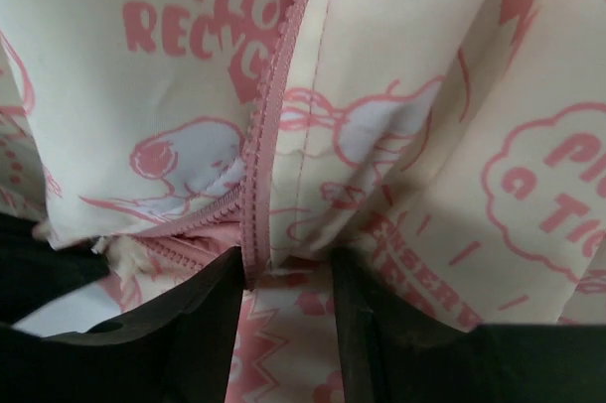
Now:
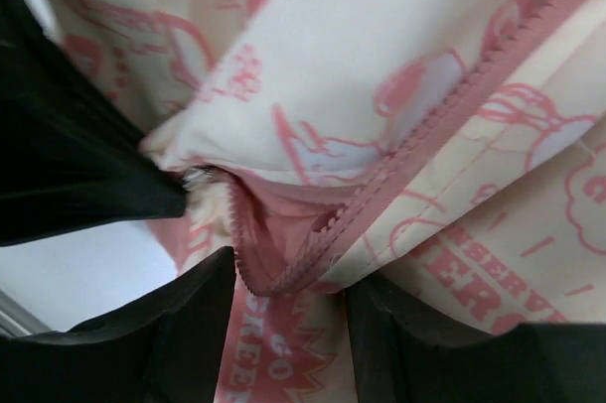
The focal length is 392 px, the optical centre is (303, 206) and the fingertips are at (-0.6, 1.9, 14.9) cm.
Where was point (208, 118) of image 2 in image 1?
[54, 211]
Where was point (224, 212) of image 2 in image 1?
[138, 260]
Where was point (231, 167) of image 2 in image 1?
[104, 234]
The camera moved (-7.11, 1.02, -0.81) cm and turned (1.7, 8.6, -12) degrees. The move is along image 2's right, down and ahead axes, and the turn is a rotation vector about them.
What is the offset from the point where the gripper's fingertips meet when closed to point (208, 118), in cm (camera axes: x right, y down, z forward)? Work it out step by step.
Match in image 1: (54, 211)
Lens distortion: small
Corrected for the turn = (54, 211) rotated by (-1.7, -8.6, 12) degrees = (-33, 159)
Shift in x = -33 − 208 = -241 px
Pixels from centre = -33 − 303 = -336 px
Depth = (focal length × move right − pixels from centre × move ahead) ÷ shift = (392 × (-7.11) − (-336) × (-0.81)) ÷ (-241) = (-2787.12 − 272.16) ÷ (-241) = -3059.28 ÷ (-241) = 12.7 cm
Right of the camera = (x − centre x) × depth ÷ focal length = (208 − 303) × 12.7 ÷ 392 = -3.1 cm
Down from the camera = (y − centre y) × depth ÷ focal length = (118 − 206) × 12.7 ÷ 392 = -2.9 cm
From the fingertips = (right, down, depth) − fingertips = (-3.1, -2.9, 12.7) − (-0.6, 1.9, 14.9) = (-2.5, -4.8, -2.2) cm
Between the fingers? no
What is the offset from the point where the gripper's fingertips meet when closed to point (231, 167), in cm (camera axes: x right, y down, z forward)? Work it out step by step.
Match in image 1: (104, 234)
Lens distortion: small
Corrected for the turn = (104, 234) rotated by (-1.7, -8.6, 12) degrees = (20, 196)
Shift in x = 20 − 231 = -211 px
Pixels from centre = 20 − 303 = -283 px
Depth = (focal length × move right − pixels from centre × move ahead) ÷ shift = (392 × (-7.11) − (-283) × (-0.81)) ÷ (-211) = (-2787.12 − 229.23) ÷ (-211) = -3016.35 ÷ (-211) = 14.3 cm
Right of the camera = (x − centre x) × depth ÷ focal length = (231 − 303) × 14.3 ÷ 392 = -2.6 cm
Down from the camera = (y − centre y) × depth ÷ focal length = (167 − 206) × 14.3 ÷ 392 = -1.4 cm
From the fingertips = (right, down, depth) − fingertips = (-2.6, -1.4, 14.3) − (-0.6, 1.9, 14.9) = (-2.0, -3.3, -0.6) cm
Between the fingers? no
